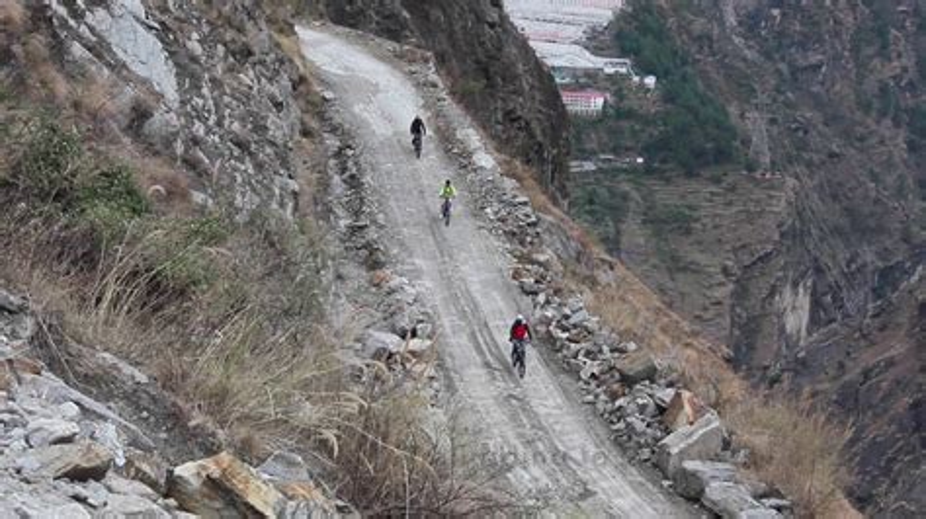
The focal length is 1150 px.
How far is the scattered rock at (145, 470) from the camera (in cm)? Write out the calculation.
Edges: (126, 457), (166, 479)
Physical span: about 16.1 cm
Span in pixels = sqrt((166 - 126)^2 + (479 - 457)^2) = 46 px
Distance = focal length * physical span / span in pixels = 1150 * 16.1 / 46 = 402.5 cm
